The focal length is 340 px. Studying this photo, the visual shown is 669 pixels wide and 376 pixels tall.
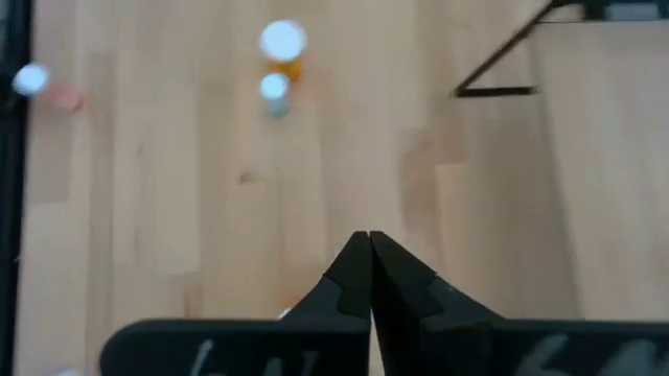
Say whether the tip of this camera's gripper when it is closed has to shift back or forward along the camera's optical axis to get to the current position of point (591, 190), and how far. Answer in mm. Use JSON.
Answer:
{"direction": "forward", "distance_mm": 161}

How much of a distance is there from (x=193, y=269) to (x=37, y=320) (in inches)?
6.63

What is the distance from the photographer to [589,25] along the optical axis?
292 mm

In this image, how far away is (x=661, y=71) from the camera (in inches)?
11.48

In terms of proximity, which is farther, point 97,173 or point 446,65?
point 446,65

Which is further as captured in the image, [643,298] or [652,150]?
[652,150]

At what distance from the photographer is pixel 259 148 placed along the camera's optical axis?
0.402m

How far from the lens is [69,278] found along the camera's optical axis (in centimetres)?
36.4

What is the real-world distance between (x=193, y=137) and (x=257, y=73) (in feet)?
0.360

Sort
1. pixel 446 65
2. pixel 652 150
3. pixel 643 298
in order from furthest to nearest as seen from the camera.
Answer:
1. pixel 446 65
2. pixel 652 150
3. pixel 643 298

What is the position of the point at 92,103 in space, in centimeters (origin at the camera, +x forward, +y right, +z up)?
(39.4, -28.6, 9.7)

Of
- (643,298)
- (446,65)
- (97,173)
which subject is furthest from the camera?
(446,65)

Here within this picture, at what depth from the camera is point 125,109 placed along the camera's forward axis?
0.396 meters

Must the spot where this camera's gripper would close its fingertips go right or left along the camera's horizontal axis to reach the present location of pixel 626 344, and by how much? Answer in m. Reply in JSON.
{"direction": "right", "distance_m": 0.019}

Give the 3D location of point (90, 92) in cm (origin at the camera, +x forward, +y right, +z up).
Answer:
(39.6, -29.0, 11.1)

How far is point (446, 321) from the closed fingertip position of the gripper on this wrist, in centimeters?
5.6

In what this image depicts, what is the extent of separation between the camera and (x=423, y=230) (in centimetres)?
40.4

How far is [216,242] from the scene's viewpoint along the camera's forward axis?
382mm

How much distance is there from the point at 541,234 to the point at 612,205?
0.154 meters

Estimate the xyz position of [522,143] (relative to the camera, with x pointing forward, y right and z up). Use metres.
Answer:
(0.430, 0.241, 0.055)

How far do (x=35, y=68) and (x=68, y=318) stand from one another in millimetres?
261

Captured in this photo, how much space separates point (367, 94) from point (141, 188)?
0.290 m

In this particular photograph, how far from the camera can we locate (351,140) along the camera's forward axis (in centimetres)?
41.3

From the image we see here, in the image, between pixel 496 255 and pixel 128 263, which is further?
pixel 496 255

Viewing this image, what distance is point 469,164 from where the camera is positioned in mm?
421

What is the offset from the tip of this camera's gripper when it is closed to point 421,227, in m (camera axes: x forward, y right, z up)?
(0.295, 0.094, -0.031)

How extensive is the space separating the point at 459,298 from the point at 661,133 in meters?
0.343
